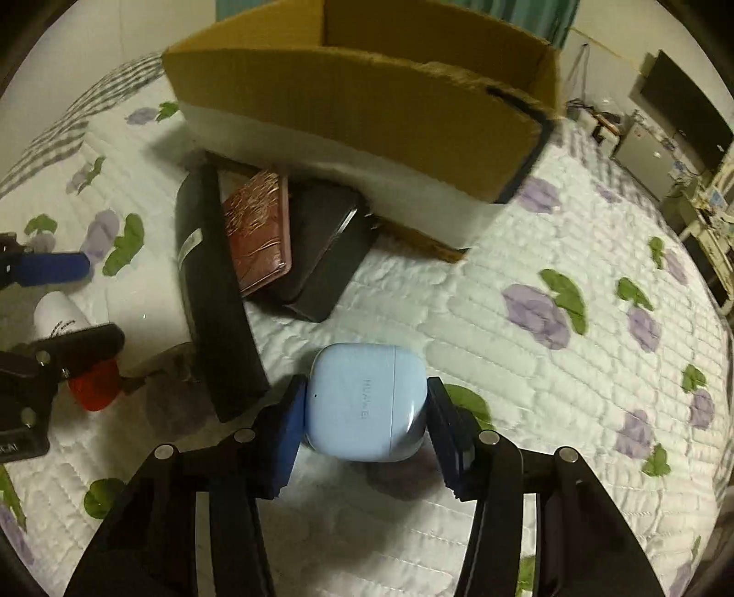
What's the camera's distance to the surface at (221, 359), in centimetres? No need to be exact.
10 cm
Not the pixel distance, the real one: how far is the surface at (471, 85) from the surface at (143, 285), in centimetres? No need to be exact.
17 cm
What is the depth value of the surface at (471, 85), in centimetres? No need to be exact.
6 cm
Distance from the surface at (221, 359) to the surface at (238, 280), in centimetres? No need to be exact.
4 cm
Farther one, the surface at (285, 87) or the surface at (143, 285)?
The surface at (143, 285)
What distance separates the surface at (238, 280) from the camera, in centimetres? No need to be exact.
12 cm
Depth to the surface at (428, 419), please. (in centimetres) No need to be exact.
10 cm
